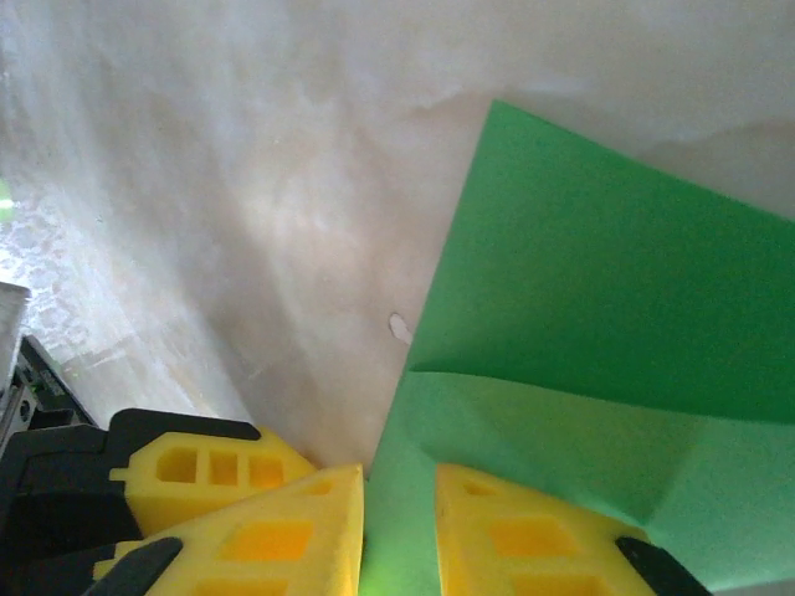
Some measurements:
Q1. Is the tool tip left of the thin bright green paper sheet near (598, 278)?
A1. Yes

